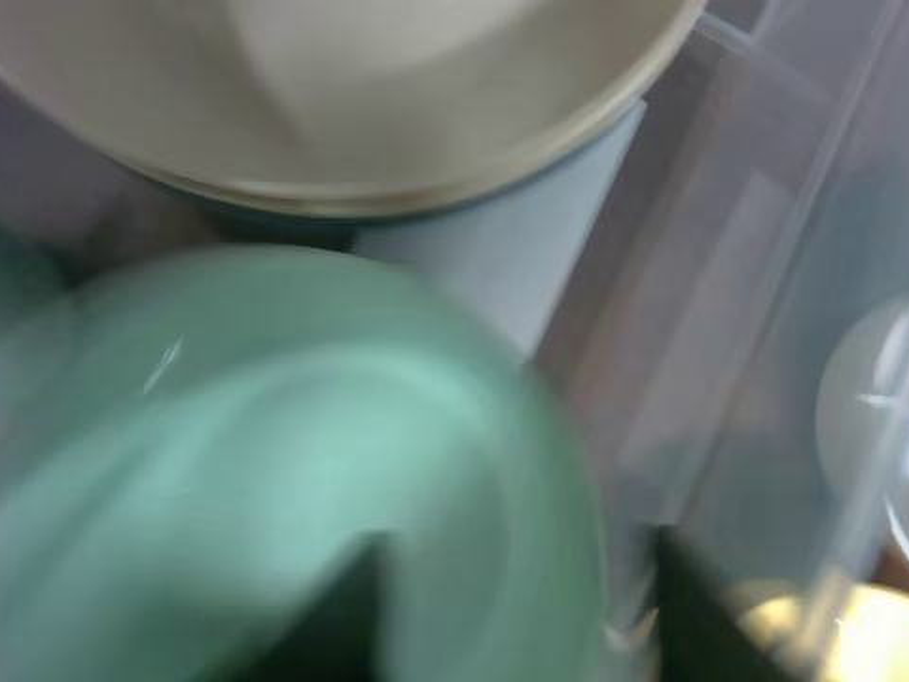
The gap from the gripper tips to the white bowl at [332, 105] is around 15.0 centimeters.
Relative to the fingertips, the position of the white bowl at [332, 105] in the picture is higher.
